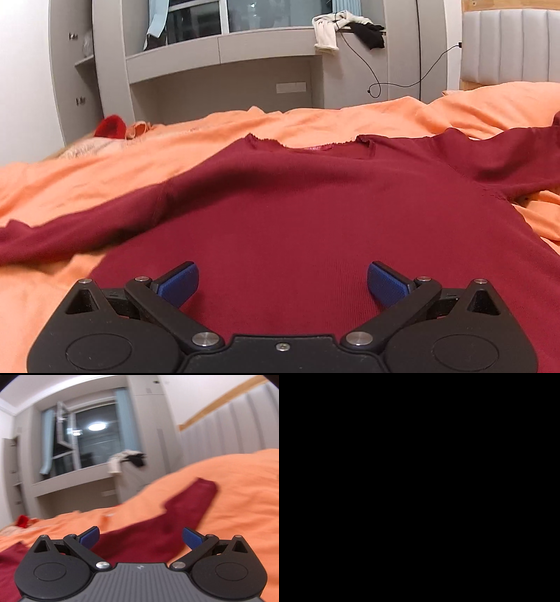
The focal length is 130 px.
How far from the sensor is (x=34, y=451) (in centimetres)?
156.6

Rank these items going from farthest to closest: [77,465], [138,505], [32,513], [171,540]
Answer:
[77,465] → [32,513] → [138,505] → [171,540]

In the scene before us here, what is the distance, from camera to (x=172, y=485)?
34.6 cm

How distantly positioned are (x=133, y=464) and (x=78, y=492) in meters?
1.148

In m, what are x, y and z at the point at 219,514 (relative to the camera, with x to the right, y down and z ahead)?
(0.132, 0.029, 0.189)

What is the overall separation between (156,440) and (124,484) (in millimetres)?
748

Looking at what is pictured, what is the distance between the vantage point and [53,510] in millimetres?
1992

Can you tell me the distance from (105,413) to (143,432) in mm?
1304

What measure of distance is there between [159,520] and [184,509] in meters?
0.055

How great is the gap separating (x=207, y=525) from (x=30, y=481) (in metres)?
2.271

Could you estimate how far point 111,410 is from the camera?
7.377ft

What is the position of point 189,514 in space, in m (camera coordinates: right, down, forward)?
(0.087, 0.031, 0.226)

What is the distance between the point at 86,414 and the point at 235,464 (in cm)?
288.2

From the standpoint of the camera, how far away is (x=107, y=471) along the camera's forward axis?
1.668 m

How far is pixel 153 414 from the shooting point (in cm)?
163.0

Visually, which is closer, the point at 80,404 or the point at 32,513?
the point at 32,513

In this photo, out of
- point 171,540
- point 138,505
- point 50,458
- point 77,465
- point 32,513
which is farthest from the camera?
point 77,465

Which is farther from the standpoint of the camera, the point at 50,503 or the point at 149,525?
the point at 50,503

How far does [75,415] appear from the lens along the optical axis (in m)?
2.099

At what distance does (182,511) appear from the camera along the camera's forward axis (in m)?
0.236

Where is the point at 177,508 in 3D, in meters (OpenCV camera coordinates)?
(0.069, 0.022, 0.246)

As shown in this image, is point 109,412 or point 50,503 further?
point 109,412

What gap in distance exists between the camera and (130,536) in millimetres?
249
